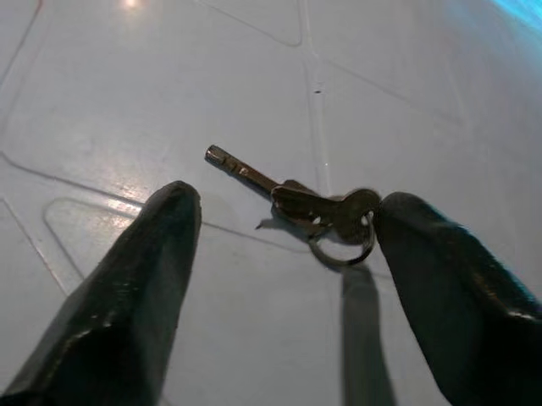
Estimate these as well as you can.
As for pixel (193, 192) and pixel (261, 155), the farther away is pixel (261, 155).
As for pixel (328, 342) and pixel (472, 167), the farther away is pixel (472, 167).
As for pixel (69, 231) and pixel (216, 190), the farther away is pixel (216, 190).
The camera is separated from pixel (259, 341) by 9.6 cm.
The distance separating pixel (328, 342) and pixel (69, 231) is roughly 7.9 cm.
